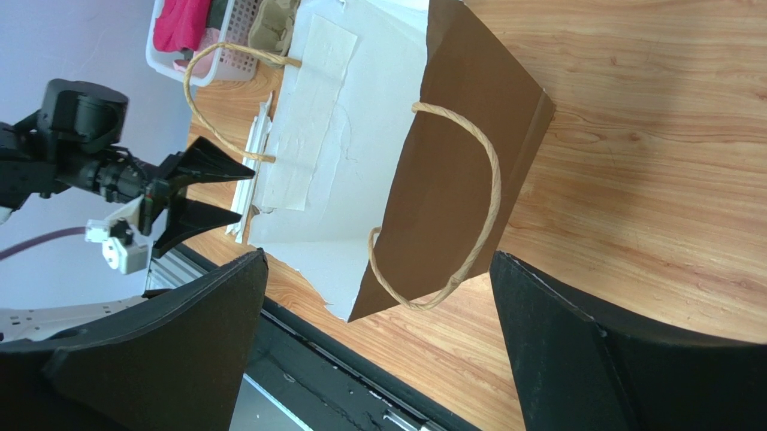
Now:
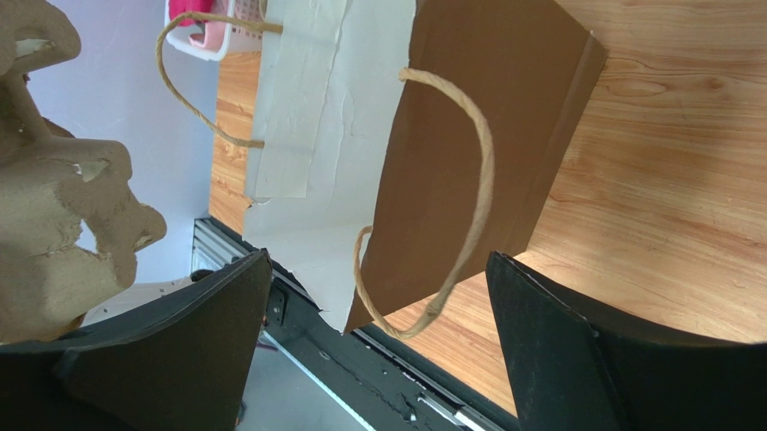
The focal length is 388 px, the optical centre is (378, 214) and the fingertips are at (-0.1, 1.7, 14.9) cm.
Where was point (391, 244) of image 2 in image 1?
[392, 246]
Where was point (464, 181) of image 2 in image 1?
[446, 199]
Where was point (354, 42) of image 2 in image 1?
[356, 81]
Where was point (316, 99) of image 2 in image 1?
[321, 125]
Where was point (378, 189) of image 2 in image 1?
[388, 195]
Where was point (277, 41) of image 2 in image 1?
[296, 73]
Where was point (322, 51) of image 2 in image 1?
[330, 85]
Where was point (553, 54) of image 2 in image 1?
[515, 104]
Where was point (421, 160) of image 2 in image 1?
[416, 176]
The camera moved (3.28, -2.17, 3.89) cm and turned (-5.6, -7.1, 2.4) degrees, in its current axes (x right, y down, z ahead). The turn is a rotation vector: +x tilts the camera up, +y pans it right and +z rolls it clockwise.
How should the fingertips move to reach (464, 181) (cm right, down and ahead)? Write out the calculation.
Match in image 1: (446, 199)
Lens distortion: small
Without the rotation = (446, 199) rotated by (5.6, 7.1, -2.4) degrees = (496, 156)
Parallax in x = 496 − 464 = 32 px
Pixels from centre = 496 − 378 = 118 px
Depth = (focal length × move right − pixels from centre × move ahead) / parallax = (388 × 3.28 − 118 × 3.89) / 32 = (1272.64 − 459.02) / 32 = 813.62 / 32 = 25.4 cm
Right of the camera = (x − centre x) × depth / focal length = (464 − 378) × 25.4 / 388 = 5.6 cm
Down from the camera = (y − centre y) × depth / focal length = (181 − 214) × 25.4 / 388 = -2.2 cm
From the fingertips = (right, down, depth) − fingertips = (5.6, -2.2, 25.4) − (-0.1, 1.7, 14.9) = (5.7, -3.9, 10.5) cm
Between the fingers? no
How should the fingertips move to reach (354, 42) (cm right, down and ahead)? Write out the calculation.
Match in image 1: (356, 81)
Lens distortion: small
Without the rotation = (356, 81) rotated by (5.6, 7.1, -2.4) degrees = (398, 37)
Parallax in x = 398 − 354 = 44 px
Pixels from centre = 398 − 378 = 20 px
Depth = (focal length × move right − pixels from centre × move ahead) / parallax = (388 × 3.28 − 20 × 3.89) / 44 = (1272.64 − 77.8) / 44 = 1194.84 / 44 = 27.2 cm
Right of the camera = (x − centre x) × depth / focal length = (354 − 378) × 27.2 / 388 = -1.7 cm
Down from the camera = (y − centre y) × depth / focal length = (42 − 214) × 27.2 / 388 = -12.1 cm
From the fingertips = (right, down, depth) − fingertips = (-1.7, -12.1, 27.2) − (-0.1, 1.7, 14.9) = (-1.6, -13.8, 12.3) cm
Between the fingers? no
